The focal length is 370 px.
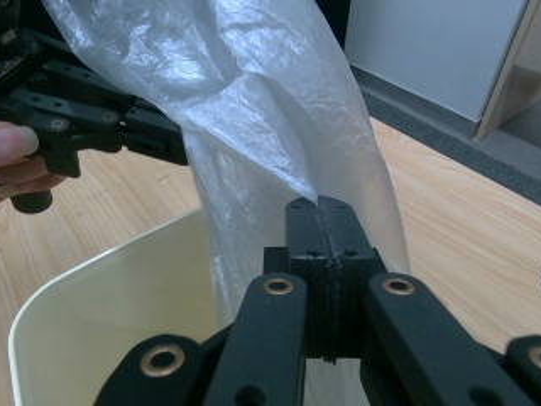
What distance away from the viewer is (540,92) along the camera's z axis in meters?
1.591

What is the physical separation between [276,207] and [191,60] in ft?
0.242

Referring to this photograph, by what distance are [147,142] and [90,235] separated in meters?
0.238

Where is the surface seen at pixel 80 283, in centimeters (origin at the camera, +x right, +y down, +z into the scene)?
(-9.3, 4.0, 18.3)

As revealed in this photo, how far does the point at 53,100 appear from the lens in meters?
0.180

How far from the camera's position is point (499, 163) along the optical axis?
1360mm

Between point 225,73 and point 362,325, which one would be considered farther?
point 225,73

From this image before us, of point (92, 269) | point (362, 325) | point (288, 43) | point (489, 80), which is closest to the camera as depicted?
point (362, 325)

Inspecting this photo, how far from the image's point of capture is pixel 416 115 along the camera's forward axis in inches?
63.57

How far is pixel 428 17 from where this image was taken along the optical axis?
1400 millimetres

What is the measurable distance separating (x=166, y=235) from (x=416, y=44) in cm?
159.9

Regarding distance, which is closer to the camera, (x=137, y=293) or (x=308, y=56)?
(x=308, y=56)

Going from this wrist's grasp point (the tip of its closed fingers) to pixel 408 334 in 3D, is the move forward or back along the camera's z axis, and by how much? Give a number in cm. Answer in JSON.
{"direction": "back", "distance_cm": 5.6}

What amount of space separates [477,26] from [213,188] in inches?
59.29

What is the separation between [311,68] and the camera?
141 millimetres

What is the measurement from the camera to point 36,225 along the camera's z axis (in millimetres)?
403

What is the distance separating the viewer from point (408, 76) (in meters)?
1.606

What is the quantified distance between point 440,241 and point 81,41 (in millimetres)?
342

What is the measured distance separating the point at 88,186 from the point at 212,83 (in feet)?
1.186

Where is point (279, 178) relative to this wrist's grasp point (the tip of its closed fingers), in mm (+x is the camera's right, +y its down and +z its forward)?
(-10, -14, 8)

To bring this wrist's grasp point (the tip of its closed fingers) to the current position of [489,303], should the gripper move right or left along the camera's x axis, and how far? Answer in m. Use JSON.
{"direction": "right", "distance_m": 0.178}

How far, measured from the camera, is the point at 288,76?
13.7 cm

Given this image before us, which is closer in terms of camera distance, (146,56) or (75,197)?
(146,56)

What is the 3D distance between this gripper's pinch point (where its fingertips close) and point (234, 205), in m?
0.034

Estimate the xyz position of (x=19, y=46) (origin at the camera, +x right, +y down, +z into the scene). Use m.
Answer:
(-0.130, -0.081, 0.194)

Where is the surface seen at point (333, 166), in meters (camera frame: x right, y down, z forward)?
(0.024, -0.014, 0.137)

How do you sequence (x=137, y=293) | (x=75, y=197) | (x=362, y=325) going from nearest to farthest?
(x=362, y=325) → (x=137, y=293) → (x=75, y=197)
